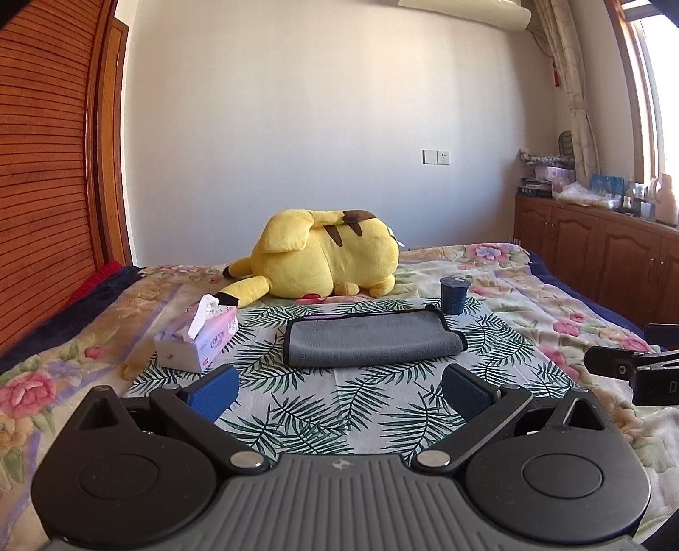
<question>Going by the image alone, is the pink tissue box seen at (197, 341) on the right or the left of the leaf-print cloth seen at (340, 399)?</question>
<answer>left</answer>
<question>Seen in the photo, is the dark blue cup positioned left or right of the yellow plush toy?</question>
<answer>right</answer>
<question>Looking at this image, is the yellow plush toy narrow enough for a gripper whose fingers open to 300 mm?</question>
<answer>yep</answer>
<question>right or left: where does the pink tissue box seen at (197, 341) have to go to get to the grey towel seen at (371, 342)?</question>
<answer>right</answer>
<question>To reach the leaf-print cloth seen at (340, 399), which vertical direction in the picture must the dark blue cup travel?</question>
<answer>down</answer>
<question>If the pink tissue box seen at (197, 341) stays put, does the yellow plush toy need a nudge closer to the camera or farther from the camera to meet it?</question>
<answer>closer</answer>
<question>Which direction on screen, down or up, brings the leaf-print cloth seen at (340, 399) to the yellow plush toy?</question>
<answer>up</answer>
<question>Destination is the leaf-print cloth seen at (340, 399). Moving the dark blue cup there: closer to the camera or farther from the camera?</question>
<answer>closer</answer>
